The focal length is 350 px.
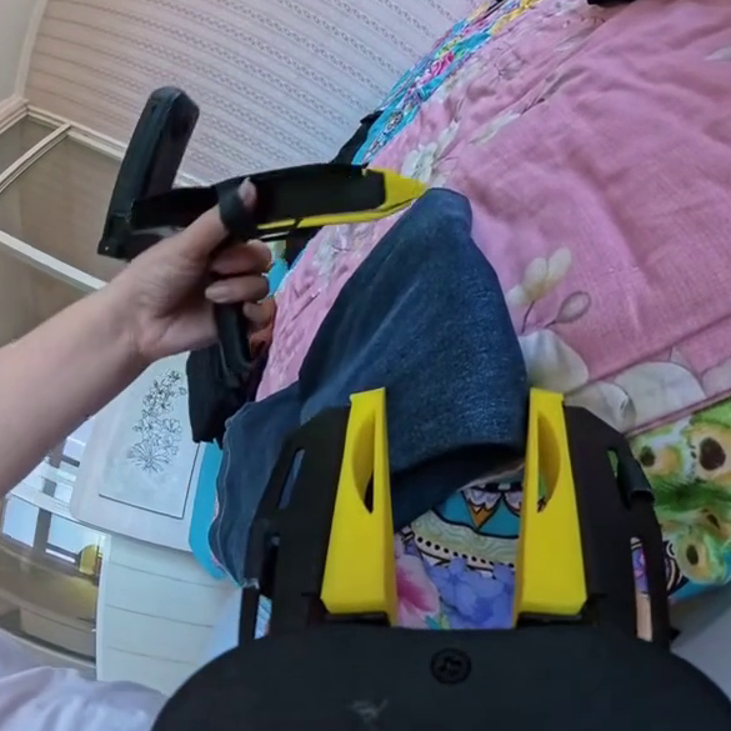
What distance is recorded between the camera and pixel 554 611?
48 mm

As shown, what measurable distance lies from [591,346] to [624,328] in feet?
0.061

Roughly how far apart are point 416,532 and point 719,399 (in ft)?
0.646

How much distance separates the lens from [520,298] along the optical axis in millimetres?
197

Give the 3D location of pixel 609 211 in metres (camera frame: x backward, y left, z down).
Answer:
(-0.156, -0.132, -0.092)

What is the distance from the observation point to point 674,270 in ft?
0.368

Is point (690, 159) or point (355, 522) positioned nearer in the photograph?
point (355, 522)

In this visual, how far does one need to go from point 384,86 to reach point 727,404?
7.406 ft

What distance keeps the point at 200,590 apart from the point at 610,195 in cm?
189.6

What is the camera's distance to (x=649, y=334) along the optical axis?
11.7cm

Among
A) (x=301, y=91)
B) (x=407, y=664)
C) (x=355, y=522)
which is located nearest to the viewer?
(x=407, y=664)

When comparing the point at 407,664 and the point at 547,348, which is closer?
the point at 407,664

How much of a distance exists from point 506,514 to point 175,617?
178.6 centimetres

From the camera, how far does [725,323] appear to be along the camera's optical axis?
8.7 centimetres

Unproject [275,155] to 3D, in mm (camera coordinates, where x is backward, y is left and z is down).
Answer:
(-2102, 648, -1361)

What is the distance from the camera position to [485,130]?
340 mm

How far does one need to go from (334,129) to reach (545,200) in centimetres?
219.3

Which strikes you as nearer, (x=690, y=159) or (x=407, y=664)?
(x=407, y=664)

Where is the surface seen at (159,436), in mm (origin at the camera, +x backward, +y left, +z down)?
(-1451, 939, 293)

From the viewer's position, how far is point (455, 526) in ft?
0.662

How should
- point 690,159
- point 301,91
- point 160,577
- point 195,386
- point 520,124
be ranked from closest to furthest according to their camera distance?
point 690,159 → point 520,124 → point 195,386 → point 160,577 → point 301,91

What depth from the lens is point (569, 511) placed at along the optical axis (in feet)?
0.212

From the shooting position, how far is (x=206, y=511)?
1188 millimetres
